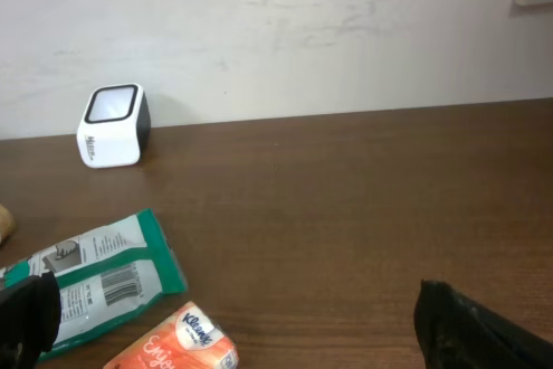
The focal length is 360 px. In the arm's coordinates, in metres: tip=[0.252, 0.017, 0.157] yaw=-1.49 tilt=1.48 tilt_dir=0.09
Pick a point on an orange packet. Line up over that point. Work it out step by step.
Orange packet: pixel (205, 344)
Going straight down, the gripper lands: below the picture
Offset right in the picture ~ -0.034 m
Offset up in the picture ~ 0.082 m
Picture right, in the arm's axes = (cos(yaw), sin(yaw)) = (cos(-1.49), sin(-1.49)) = (0.081, -0.997)
Picture up, in the arm's axes = (-sin(yaw), cos(yaw)) = (0.997, 0.081)
Move = offset right * picture right + offset up * picture up = -0.034 * (0.081, -0.997) + 0.082 * (0.997, 0.081) = (0.079, 0.041) m
New position = tip + move = (0.252, 0.017) + (0.079, 0.041) = (0.331, 0.058) m
Length of the move = sqrt(0.079**2 + 0.041**2) = 0.089 m
Lined up before the move (within 0.02 m)? 0.089 >= 0.02, so no
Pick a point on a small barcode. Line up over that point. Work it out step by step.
Small barcode: pixel (121, 278)
Going straight down, the gripper lands: below the picture
Offset right in the picture ~ -0.116 m
Offset up in the picture ~ 0.162 m
Picture right, in the arm's axes = (cos(yaw), sin(yaw)) = (cos(-1.49), sin(-1.49)) = (0.081, -0.997)
Picture up, in the arm's axes = (-sin(yaw), cos(yaw)) = (0.997, 0.081)
Move = offset right * picture right + offset up * picture up = -0.116 * (0.081, -0.997) + 0.162 * (0.997, 0.081) = (0.152, 0.129) m
New position = tip + move = (0.252, 0.017) + (0.152, 0.129) = (0.404, 0.146) m
Length of the move = sqrt(0.152**2 + 0.129**2) = 0.199 m
Lined up before the move (within 0.02 m)? 0.199 >= 0.02, so no
